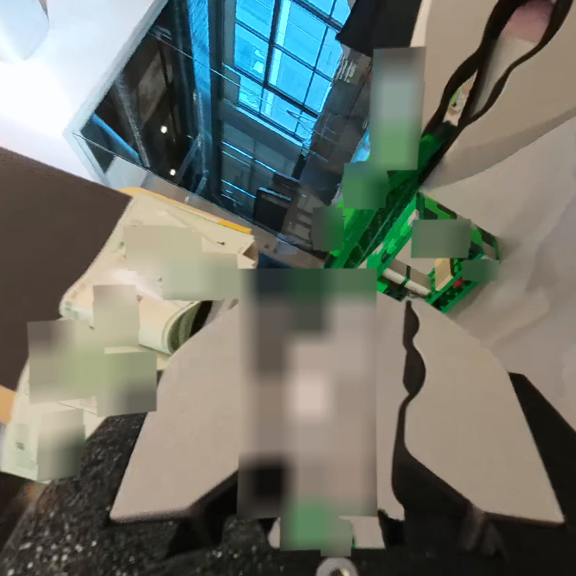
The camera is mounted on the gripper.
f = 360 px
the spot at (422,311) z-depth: 11 cm
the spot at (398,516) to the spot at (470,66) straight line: 22 cm
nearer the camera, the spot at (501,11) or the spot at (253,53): The spot at (501,11)
